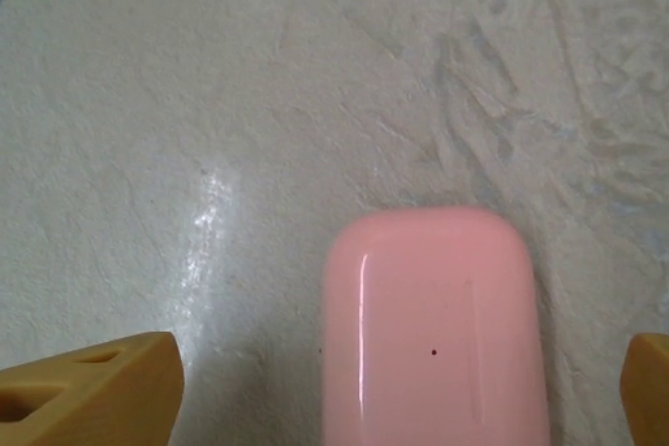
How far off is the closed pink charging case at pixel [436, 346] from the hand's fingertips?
Roughly 0.8 cm.

